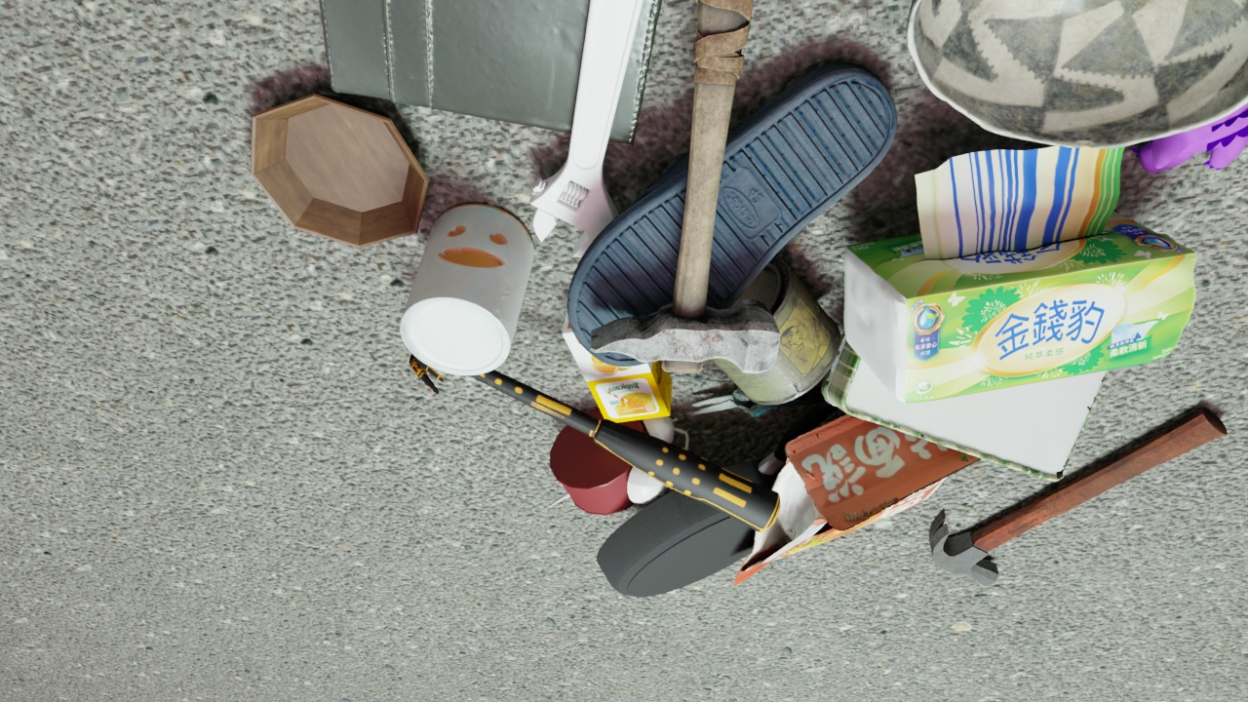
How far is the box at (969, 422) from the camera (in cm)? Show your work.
Endpoints: (822, 393), (1083, 425)
Actual size ≈ 20.4 cm
Size in pixels = √((1083 - 822)² + (425 - 393)²) = 263 px
Focal length ≈ 890 px
Distance = focal length · actual size / size in pixels = 890 · 20.4 / 263 = 69.0 cm
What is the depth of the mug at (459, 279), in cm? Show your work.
Endpoints: (497, 206), (443, 374)
Actual size ≈ 13.1 cm
Size in pixels = √((497 - 443)² + (374 - 206)²) = 176 px
Distance = focal length · actual size / size in pixels = 890 · 13.1 / 176 = 66.2 cm
